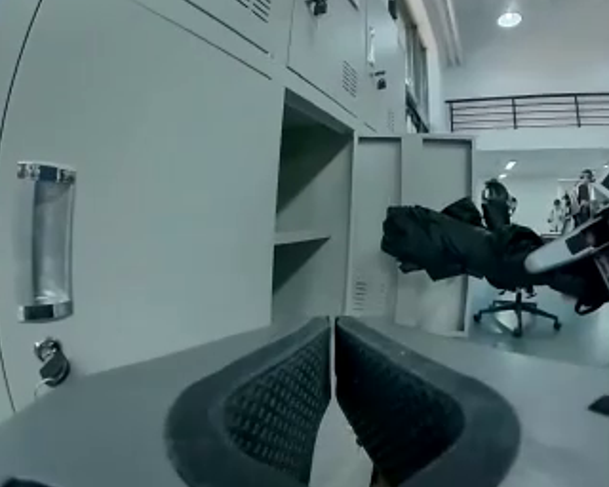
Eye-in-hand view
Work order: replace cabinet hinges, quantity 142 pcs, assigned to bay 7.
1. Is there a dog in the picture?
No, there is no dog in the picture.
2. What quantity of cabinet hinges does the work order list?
The work order lists 142 pcs.
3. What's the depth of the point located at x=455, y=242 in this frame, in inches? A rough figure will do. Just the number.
15
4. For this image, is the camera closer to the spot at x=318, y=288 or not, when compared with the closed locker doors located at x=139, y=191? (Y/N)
N
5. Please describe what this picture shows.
A gripper's dark, textured jaws are in front of grey metal lockers, one of them open, with a black cloth-like item held up near it and a room with a wheeled chair behind.
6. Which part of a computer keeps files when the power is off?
The storage drive
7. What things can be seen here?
Grey lockers, a clear door handle, a lock with a key, a dark item like cloth, a wheeled chair base, a railing, ceiling lights and gripper jaws.
